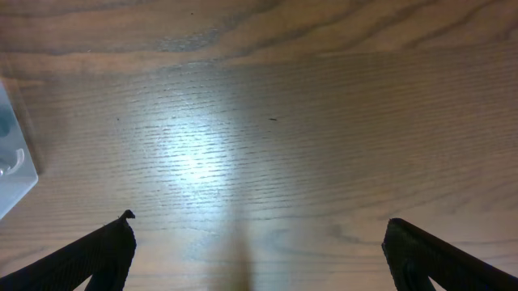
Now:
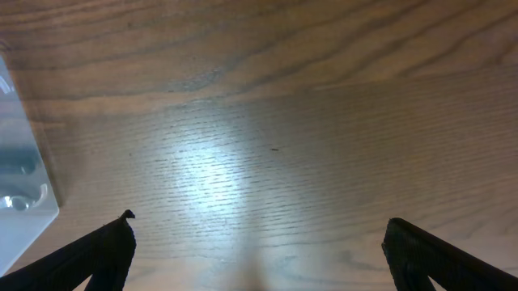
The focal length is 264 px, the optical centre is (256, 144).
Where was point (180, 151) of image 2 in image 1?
[173, 117]
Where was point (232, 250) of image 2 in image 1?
[223, 222]
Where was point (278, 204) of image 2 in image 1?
[273, 176]
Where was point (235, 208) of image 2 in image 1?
[228, 179]
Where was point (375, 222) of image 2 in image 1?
[368, 197]
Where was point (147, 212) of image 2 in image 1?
[135, 182]
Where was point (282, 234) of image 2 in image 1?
[274, 207]
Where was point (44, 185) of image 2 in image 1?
[21, 150]
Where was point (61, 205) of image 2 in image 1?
[41, 173]
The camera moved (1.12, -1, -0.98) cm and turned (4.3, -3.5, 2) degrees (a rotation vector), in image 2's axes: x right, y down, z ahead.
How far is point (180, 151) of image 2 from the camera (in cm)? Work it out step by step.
In image 1: (173, 117)
Lens distortion: small
With the camera's turn undone = (173, 117) rotated by (-4.3, 3.5, -2) degrees = (190, 140)
Disparity in y = 140 − 151 = -11 px
Pixels from centre = 140 − 144 = -4 px
Depth = (focal length × move down − pixels from centre × move ahead) ÷ disparity = (264 × (-1) − (-4) × (-0.98)) ÷ (-11) = (-264 − 3.92) ÷ (-11) = -267.92 ÷ (-11) = 24.4 cm
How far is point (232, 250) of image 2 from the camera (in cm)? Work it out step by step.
In image 1: (223, 222)
Lens distortion: small
With the camera's turn undone = (223, 222) rotated by (-4.3, 3.5, -2) degrees = (242, 244)
Disparity in x = 242 − 232 = 10 px
Pixels from centre = 242 − 256 = -14 px
Depth = (focal length × move right − pixels from centre × move ahead) ÷ disparity = (264 × 1.12 − (-14) × (-0.98)) ÷ 10 = (295.68 − 13.72) ÷ 10 = 281.96 ÷ 10 = 28.2 cm
